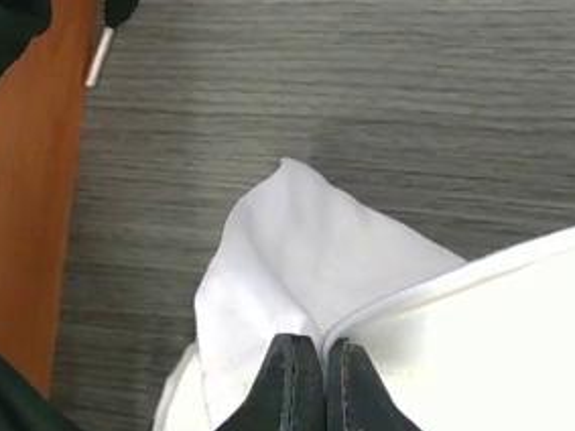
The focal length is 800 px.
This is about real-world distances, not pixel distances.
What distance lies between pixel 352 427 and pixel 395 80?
166mm

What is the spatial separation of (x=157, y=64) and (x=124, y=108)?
0.061 feet

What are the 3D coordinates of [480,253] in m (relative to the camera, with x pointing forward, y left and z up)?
(0.238, -0.059, -0.011)

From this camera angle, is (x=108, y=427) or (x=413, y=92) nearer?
(x=413, y=92)

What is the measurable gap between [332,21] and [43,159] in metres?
0.10

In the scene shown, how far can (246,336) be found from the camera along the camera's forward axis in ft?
0.59

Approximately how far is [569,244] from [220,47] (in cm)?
13.3

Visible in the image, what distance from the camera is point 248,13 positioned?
25.8 cm

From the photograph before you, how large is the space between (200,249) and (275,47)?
0.07 metres

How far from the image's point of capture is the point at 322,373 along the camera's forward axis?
12.3 centimetres

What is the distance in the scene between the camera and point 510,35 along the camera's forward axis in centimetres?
23.4

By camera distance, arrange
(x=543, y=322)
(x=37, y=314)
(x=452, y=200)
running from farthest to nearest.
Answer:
(x=37, y=314) > (x=452, y=200) > (x=543, y=322)

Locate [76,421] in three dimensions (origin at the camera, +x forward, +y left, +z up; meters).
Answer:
(0.280, 0.073, -0.072)

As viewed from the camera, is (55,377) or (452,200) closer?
(452,200)

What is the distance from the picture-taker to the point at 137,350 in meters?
0.27

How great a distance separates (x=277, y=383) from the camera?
115mm

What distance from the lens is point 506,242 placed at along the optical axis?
236mm

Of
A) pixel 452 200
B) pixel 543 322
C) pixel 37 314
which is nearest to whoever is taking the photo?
pixel 543 322

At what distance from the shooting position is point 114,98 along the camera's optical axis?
0.27 metres

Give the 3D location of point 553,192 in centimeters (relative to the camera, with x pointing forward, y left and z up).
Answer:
(23.2, -7.9, 0.7)

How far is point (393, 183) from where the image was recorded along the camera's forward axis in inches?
9.68

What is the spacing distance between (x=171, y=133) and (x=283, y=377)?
161 millimetres

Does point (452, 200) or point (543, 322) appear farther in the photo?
point (452, 200)
